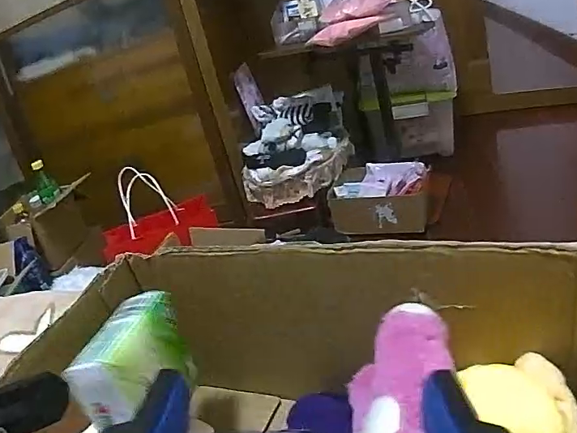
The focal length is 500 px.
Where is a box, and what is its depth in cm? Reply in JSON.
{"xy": [358, 216], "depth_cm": 119.2}
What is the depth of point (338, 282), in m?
0.223
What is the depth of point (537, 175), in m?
1.362
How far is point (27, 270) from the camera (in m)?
0.937
